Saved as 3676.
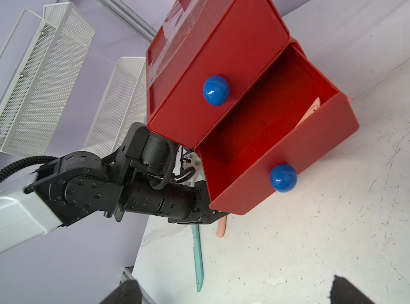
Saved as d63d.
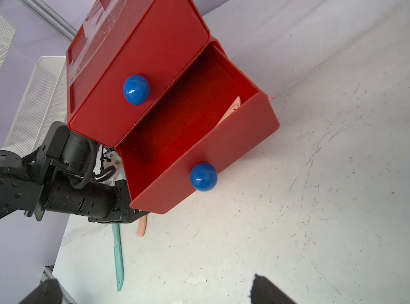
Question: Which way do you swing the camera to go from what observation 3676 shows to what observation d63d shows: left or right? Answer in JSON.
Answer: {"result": "right"}

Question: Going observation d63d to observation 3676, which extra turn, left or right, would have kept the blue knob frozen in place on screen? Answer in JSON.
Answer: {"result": "right"}

